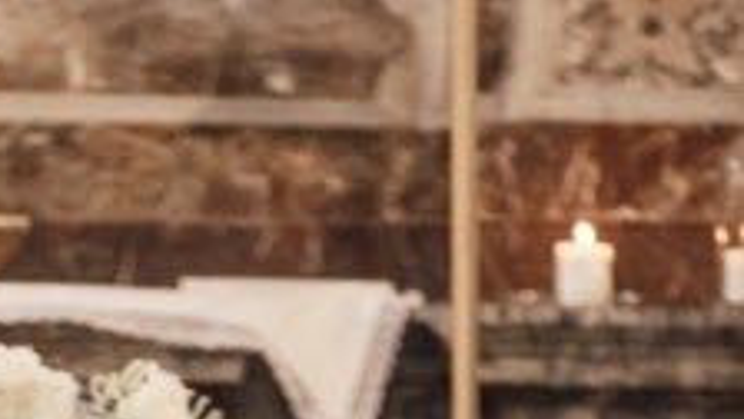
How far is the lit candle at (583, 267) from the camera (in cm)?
1732.4
